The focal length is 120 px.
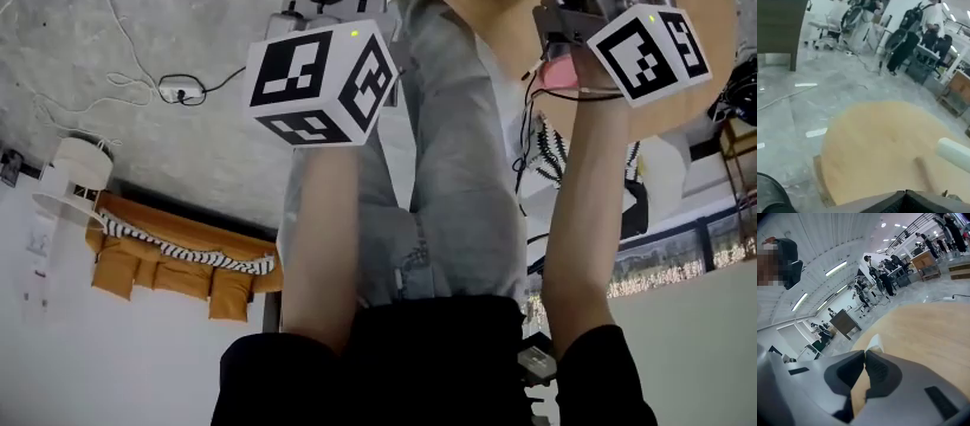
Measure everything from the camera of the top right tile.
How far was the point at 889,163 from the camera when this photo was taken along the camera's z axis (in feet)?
0.707

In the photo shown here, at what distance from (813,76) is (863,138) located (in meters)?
1.271

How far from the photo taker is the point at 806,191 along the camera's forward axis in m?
0.482

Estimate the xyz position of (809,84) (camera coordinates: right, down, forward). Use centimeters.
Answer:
(-51.1, -21.1, 119.4)

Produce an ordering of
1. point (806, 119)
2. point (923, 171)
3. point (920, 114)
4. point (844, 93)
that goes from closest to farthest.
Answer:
point (923, 171) → point (920, 114) → point (806, 119) → point (844, 93)

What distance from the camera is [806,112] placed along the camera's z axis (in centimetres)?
90.0

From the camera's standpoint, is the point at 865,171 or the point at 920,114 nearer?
the point at 865,171

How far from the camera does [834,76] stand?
1.488 m

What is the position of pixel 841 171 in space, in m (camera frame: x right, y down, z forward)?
(-0.040, 0.102, 0.184)

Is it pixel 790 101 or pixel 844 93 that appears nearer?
pixel 790 101

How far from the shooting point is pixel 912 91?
80.19 inches

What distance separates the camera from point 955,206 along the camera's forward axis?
4.5 centimetres

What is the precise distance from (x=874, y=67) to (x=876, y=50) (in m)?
1.444

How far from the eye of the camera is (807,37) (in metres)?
2.347

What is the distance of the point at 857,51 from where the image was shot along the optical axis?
114.77 inches

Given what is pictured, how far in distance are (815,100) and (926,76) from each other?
8.451 feet

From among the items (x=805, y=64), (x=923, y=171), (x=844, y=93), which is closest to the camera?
(x=923, y=171)

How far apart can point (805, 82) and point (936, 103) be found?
209.9 cm

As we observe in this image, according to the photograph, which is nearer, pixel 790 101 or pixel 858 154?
pixel 858 154

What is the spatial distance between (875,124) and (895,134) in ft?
0.188

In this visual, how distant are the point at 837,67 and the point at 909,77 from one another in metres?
1.740

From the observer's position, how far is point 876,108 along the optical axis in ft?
1.180

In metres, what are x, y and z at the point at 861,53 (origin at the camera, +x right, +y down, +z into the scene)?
(-0.093, -1.243, 2.901)
